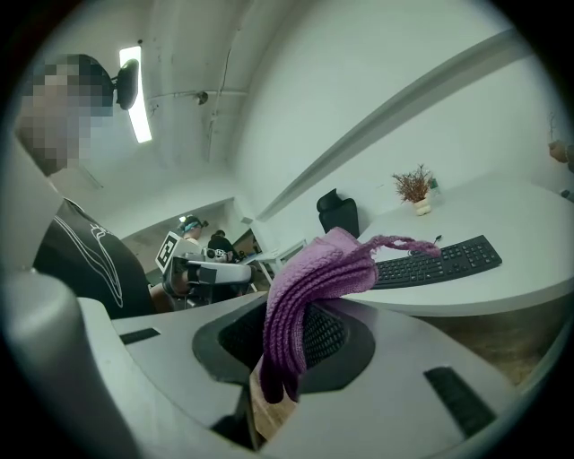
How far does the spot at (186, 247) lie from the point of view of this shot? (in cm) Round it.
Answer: 20 cm.
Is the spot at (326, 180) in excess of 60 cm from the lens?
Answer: Yes.
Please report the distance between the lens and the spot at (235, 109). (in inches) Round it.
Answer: 68 in.
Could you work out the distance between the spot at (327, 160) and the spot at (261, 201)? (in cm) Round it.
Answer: 137 cm.
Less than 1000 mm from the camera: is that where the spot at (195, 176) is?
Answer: No.
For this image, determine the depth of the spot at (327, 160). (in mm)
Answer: 1274 mm.
